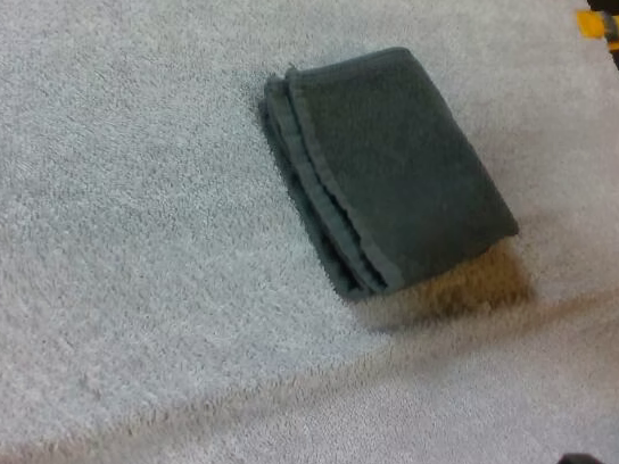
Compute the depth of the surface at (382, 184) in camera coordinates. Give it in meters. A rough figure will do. 0.42
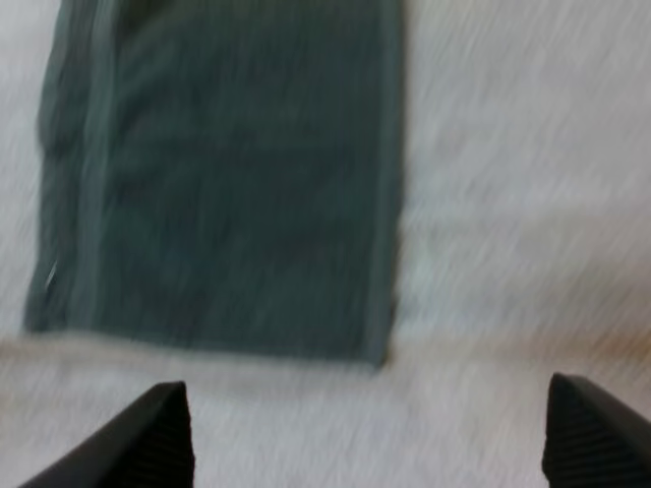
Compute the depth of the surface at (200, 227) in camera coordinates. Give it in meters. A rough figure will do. 0.40
